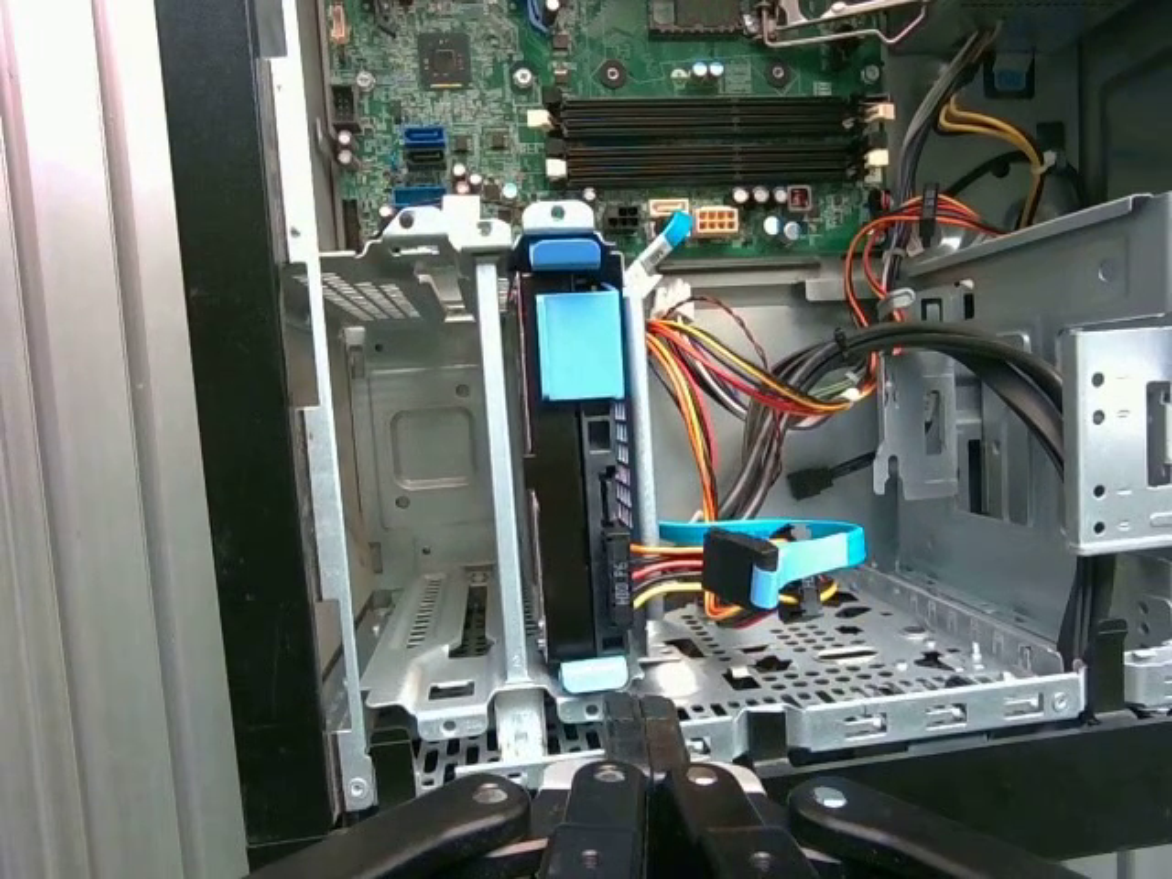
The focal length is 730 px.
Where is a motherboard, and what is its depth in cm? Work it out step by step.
Pixel: (696, 130)
Edge pixels: (330, 130), (878, 130)
Size in pixels = 878 - 330 = 548 px
Real size ≈ 23.4 cm
Distance from the camera = focal length · real size / size in pixels = 730 · 23.4 / 548 = 31.2 cm
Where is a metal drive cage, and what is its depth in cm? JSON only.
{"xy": [411, 460], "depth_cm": 32.6}
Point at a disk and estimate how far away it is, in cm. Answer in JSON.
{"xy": [581, 513], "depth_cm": 18.5}
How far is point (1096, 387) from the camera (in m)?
0.191
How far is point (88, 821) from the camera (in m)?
0.324
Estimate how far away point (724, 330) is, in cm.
33.8
